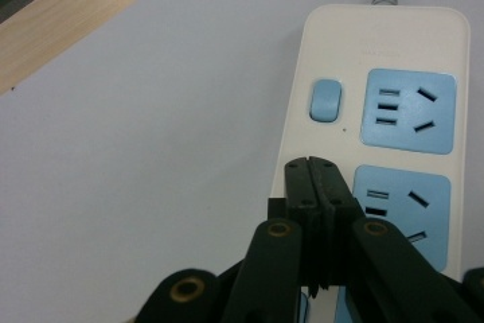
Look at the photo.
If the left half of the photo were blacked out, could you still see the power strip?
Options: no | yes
yes
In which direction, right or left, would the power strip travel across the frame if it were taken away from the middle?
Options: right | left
right
